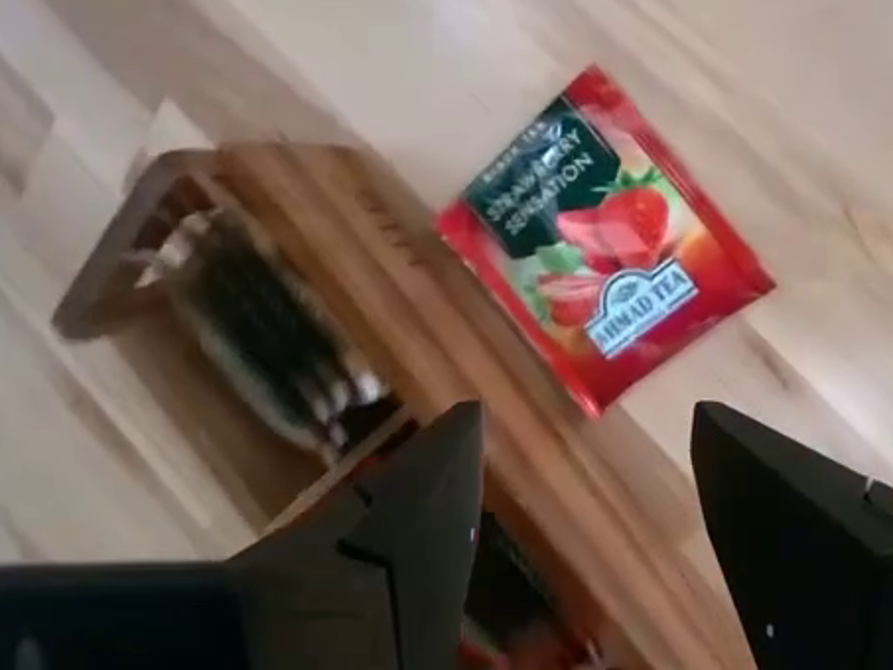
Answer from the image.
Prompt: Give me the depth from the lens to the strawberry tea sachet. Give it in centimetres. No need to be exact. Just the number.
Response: 18

